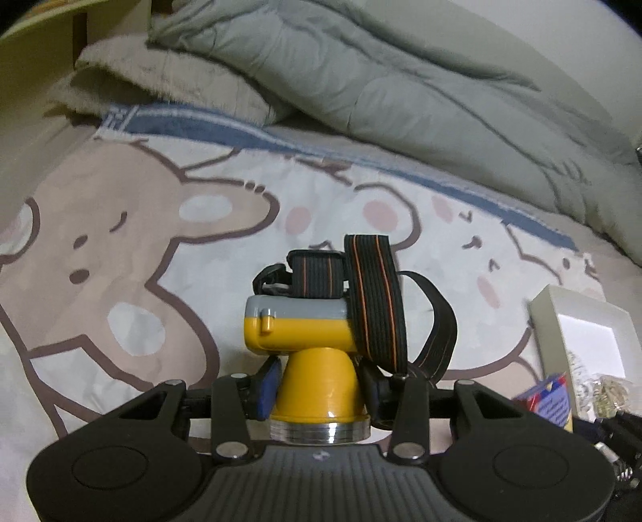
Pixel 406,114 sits forty-eight centimetres from the camera.
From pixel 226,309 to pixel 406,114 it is forty-eight centimetres.
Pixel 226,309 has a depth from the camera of twenty-seven centimetres.
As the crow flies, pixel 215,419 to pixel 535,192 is seventy-five centimetres.
